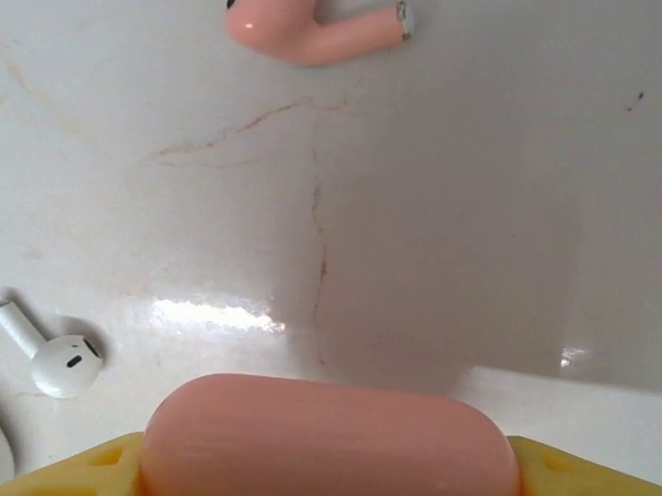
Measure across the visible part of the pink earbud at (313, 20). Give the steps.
Real span ≈ 3.3 cm
Edges: (224, 20), (412, 20)
Apparent span = 412 - 224 = 188 px
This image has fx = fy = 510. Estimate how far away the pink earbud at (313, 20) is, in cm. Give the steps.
Depth = focal length * real span / apparent span = 510 * 3.3 / 188 = 9.0 cm
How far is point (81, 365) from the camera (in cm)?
13.0
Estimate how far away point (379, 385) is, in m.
0.120
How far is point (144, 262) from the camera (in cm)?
12.2
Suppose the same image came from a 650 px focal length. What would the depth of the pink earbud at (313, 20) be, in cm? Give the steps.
Depth = focal length * real span / apparent span = 650 * 3.3 / 188 = 11.4 cm
